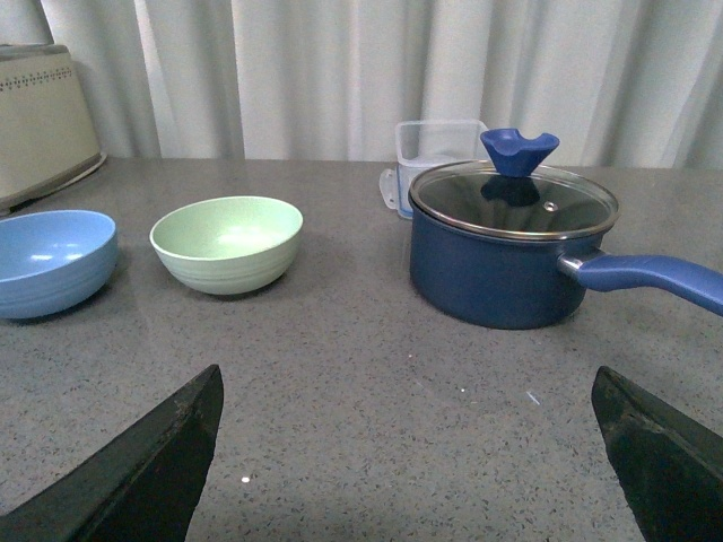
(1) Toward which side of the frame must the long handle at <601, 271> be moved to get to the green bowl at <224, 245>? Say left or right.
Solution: Left.
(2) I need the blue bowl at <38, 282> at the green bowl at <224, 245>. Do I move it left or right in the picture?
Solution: Right.
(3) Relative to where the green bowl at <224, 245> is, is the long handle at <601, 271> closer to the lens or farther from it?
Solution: Closer.
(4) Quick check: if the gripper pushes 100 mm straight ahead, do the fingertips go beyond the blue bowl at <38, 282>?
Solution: Nope.
